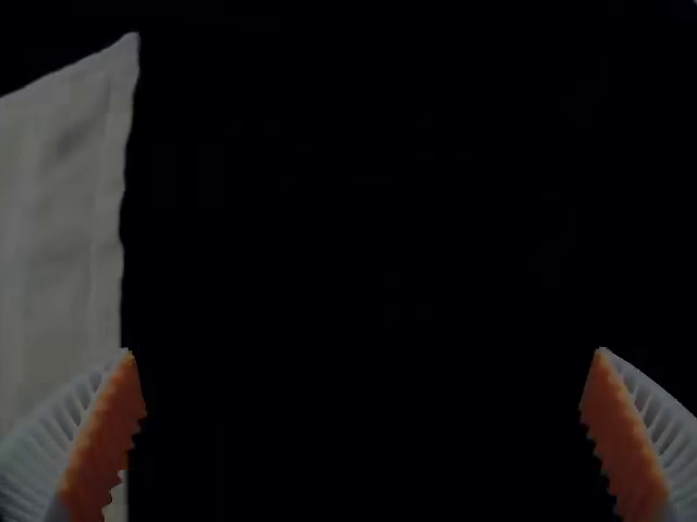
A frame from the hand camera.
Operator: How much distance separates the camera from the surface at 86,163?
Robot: Approximately 11.0 inches.
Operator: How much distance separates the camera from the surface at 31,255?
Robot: Approximately 10.5 inches.
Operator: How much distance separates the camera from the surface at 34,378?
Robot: Approximately 9.5 inches.
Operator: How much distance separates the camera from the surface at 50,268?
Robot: Approximately 10.3 inches.
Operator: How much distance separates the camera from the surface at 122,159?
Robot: Approximately 10.9 inches.
